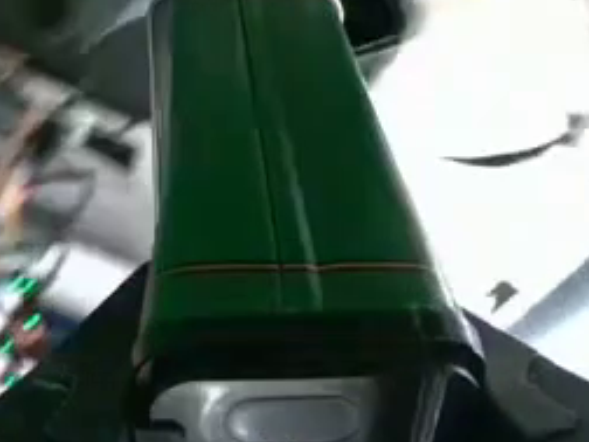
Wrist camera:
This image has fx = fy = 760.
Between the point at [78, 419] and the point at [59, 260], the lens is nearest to the point at [78, 419].
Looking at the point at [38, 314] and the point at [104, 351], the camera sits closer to the point at [104, 351].
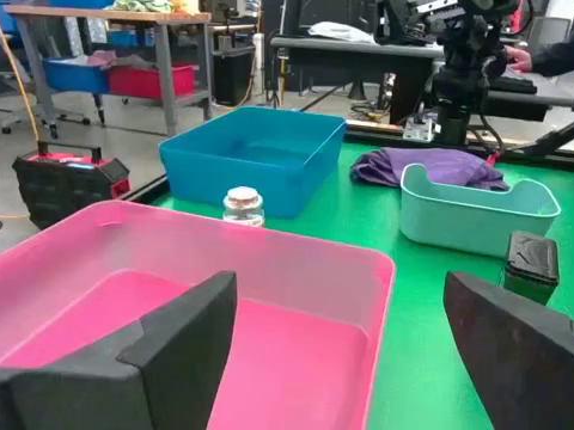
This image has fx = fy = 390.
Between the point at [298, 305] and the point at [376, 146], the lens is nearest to the point at [298, 305].
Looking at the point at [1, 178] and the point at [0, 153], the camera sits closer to the point at [1, 178].
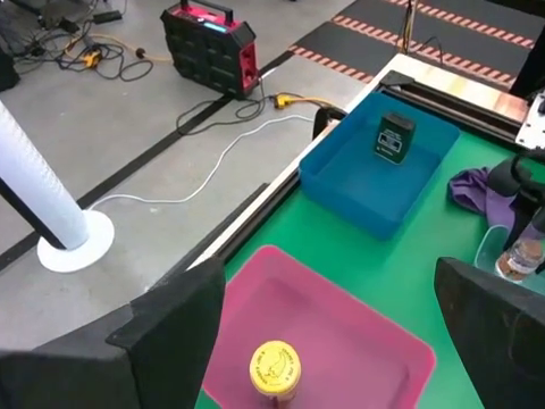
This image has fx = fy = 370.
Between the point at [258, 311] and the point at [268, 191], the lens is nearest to the point at [258, 311].
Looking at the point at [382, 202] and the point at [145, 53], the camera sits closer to the point at [382, 202].
